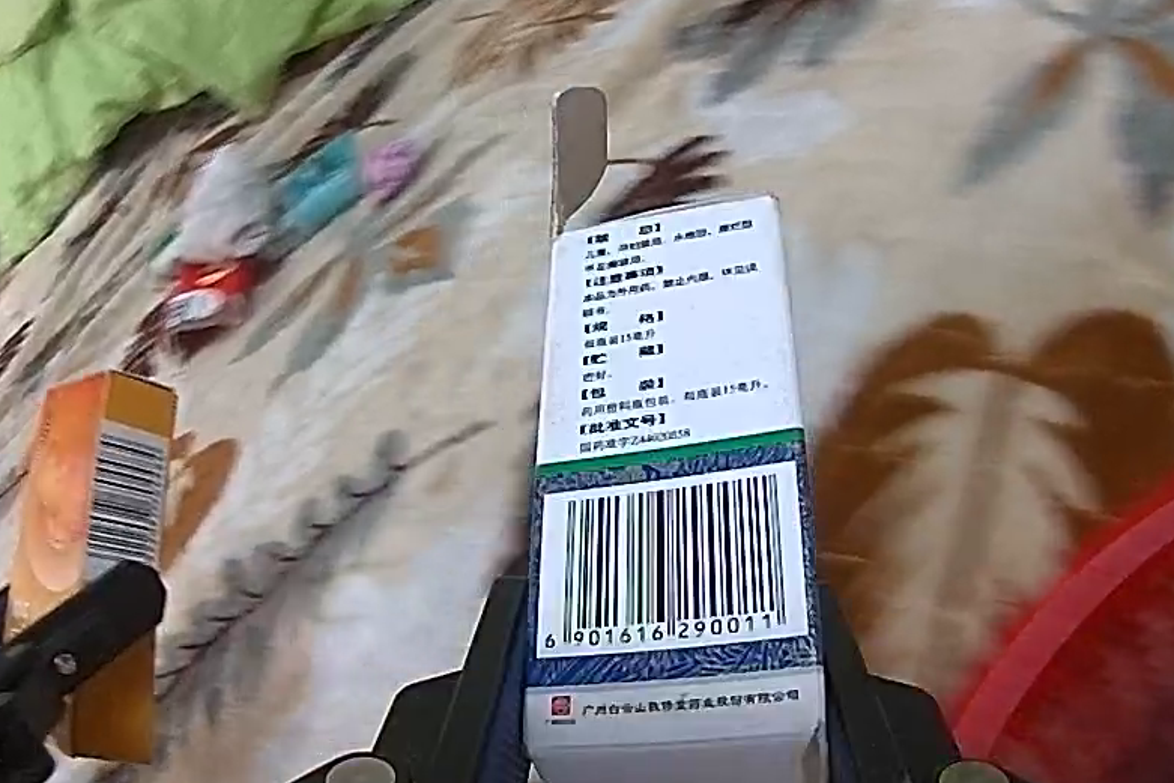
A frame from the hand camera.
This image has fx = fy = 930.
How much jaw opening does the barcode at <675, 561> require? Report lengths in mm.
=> 20 mm
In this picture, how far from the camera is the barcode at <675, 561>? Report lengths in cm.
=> 10.4 cm
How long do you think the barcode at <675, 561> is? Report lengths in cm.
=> 3.1 cm
